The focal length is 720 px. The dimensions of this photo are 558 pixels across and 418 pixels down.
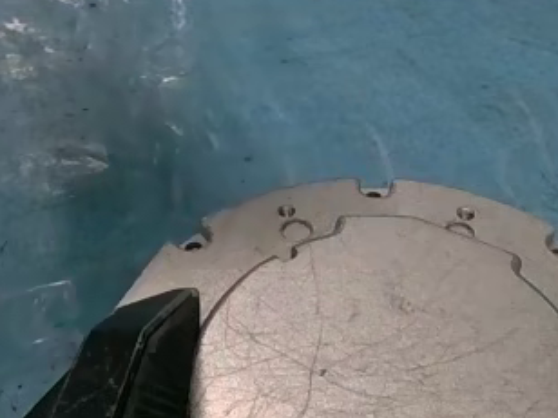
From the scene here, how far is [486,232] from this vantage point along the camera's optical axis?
4.69 inches

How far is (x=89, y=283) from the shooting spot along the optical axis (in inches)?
6.17

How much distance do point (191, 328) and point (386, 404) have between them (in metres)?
0.028

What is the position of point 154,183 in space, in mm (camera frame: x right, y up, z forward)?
(-30, 6, 178)

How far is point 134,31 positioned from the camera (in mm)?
221

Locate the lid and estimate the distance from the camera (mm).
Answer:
(395,404), 88 mm

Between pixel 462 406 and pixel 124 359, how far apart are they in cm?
4.2

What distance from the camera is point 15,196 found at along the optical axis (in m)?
0.173

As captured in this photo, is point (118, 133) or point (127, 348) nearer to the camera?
point (127, 348)

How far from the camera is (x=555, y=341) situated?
3.75 inches

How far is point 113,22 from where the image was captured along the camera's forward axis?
0.223 m

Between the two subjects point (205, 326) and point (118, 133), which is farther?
point (118, 133)

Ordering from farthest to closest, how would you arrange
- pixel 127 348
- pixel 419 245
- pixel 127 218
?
pixel 127 218 > pixel 419 245 > pixel 127 348

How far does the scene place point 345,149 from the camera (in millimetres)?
191

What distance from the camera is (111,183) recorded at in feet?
0.581

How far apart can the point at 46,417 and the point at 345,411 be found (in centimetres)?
3.6

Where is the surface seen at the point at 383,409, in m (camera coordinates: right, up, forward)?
(0.013, -0.025, 0.088)

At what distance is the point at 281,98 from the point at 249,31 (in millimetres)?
33
